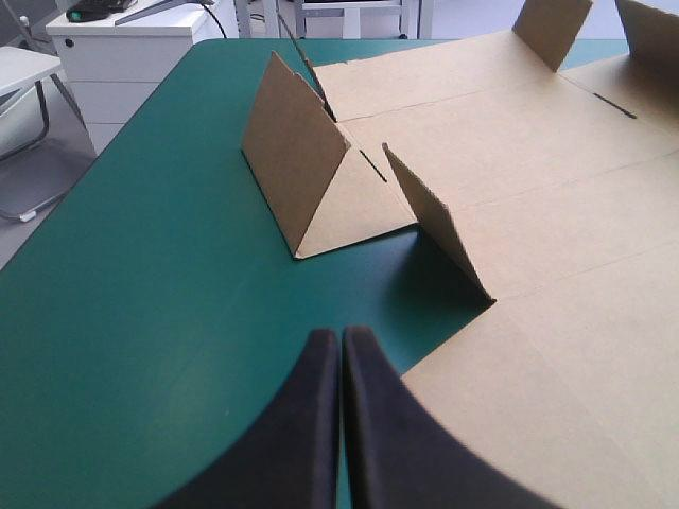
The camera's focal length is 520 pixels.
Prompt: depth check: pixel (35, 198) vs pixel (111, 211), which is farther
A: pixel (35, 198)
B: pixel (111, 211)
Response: A

